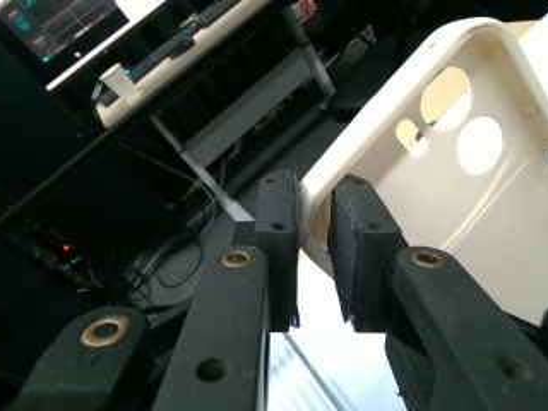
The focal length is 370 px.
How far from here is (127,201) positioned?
5.510 feet

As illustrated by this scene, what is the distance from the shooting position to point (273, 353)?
0.360 m

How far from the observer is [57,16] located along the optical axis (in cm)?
128.1

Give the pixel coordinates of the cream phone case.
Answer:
(494, 180)

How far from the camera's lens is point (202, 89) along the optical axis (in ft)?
5.891

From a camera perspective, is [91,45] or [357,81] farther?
[91,45]

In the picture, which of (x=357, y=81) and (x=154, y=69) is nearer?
(x=357, y=81)

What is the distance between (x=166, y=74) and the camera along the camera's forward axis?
1159 mm

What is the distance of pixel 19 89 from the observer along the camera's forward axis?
4.200 feet

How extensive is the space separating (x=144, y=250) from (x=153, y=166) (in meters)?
0.458

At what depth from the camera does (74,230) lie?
175.3 centimetres

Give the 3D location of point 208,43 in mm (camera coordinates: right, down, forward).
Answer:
(-202, -502, 1158)

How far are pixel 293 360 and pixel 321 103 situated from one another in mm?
1834

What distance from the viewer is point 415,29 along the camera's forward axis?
42.86 inches

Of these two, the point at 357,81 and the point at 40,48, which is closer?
the point at 357,81

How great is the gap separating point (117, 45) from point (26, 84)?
1.099ft

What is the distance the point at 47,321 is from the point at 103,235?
0.528m

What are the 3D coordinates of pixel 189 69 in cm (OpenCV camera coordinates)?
(-21.9, -35.4, 97.5)
